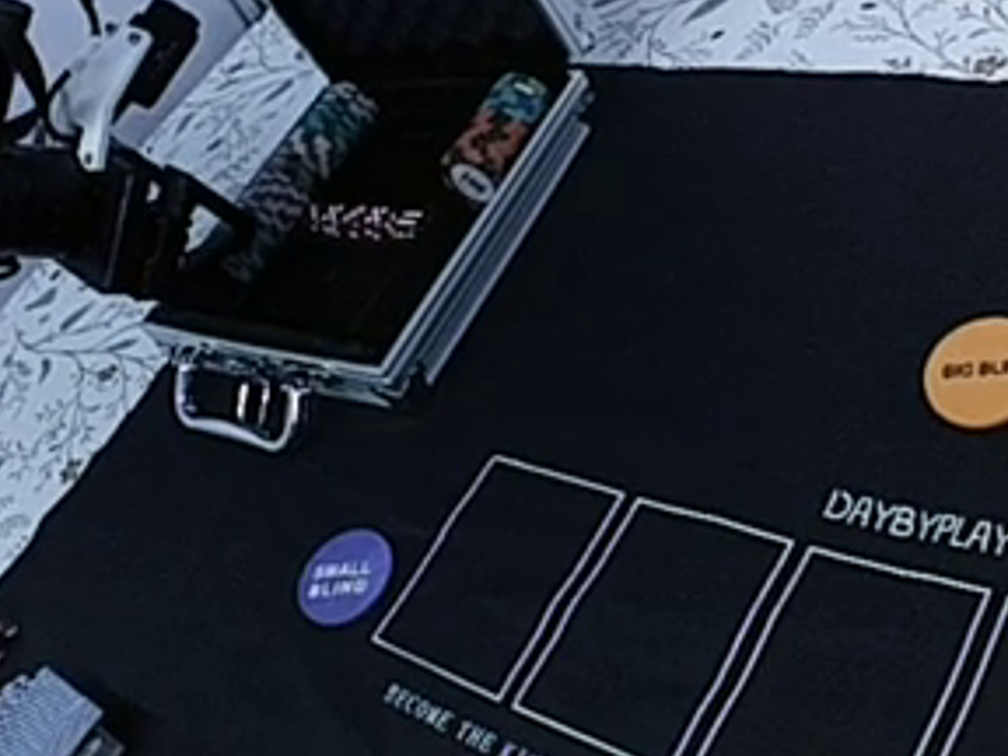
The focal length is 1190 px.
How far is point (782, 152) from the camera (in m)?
0.556
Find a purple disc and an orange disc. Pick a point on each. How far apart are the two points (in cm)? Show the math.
Purple disc: at (351, 568), depth ≈ 49.7 cm
Orange disc: at (988, 372), depth ≈ 41.5 cm
Difference in the image plane ≈ 26.1 cm
Depth difference = 49.7 - 41.5 = 8.2 cm
Total distance = √(difference in the image plane² + depth difference²) = √(26.1² + 8.2²) = 27.4 cm
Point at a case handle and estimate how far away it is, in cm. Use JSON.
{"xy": [267, 418], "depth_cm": 59.1}
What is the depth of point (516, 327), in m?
0.558
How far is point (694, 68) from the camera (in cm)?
63.6
